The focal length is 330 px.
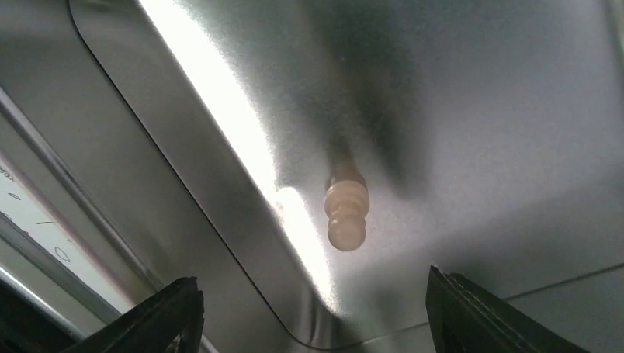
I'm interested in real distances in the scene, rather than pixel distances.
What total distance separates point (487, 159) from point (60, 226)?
12.7 centimetres

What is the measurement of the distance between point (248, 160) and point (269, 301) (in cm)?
6.7

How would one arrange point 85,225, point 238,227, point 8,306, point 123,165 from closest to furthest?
point 85,225
point 123,165
point 238,227
point 8,306

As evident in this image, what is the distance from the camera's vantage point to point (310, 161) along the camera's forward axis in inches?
4.80

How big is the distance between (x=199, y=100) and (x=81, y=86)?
1.36 inches

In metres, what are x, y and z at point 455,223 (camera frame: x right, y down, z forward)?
(0.054, 0.018, 0.126)

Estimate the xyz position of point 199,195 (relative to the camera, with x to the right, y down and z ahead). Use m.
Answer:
(-0.045, 0.008, 0.132)

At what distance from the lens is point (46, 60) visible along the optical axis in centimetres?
9.3

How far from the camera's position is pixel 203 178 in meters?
0.129

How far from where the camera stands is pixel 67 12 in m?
0.109

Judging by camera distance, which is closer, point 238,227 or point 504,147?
point 504,147

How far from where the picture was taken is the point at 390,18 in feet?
0.333

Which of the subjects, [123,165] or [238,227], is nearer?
[123,165]

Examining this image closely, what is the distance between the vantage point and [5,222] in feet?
0.488

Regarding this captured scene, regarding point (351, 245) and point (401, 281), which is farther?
point (401, 281)

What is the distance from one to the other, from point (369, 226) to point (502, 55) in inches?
2.90

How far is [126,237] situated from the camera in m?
0.096

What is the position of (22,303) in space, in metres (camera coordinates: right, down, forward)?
(-0.144, 0.063, 0.165)

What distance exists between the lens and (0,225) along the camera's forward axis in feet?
0.489

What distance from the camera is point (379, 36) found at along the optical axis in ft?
0.341

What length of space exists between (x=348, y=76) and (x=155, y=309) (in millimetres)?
85

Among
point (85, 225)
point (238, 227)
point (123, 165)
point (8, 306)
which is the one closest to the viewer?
point (85, 225)

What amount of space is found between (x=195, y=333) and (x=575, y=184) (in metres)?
0.133
